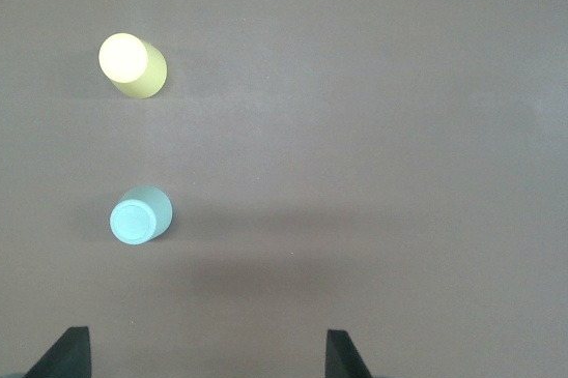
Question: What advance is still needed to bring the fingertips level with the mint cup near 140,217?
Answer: 324 mm.

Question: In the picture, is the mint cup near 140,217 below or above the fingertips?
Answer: The mint cup near 140,217 appears above the fingertips in the picture.

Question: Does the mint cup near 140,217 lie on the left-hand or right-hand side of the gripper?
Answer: Left, no doubt.

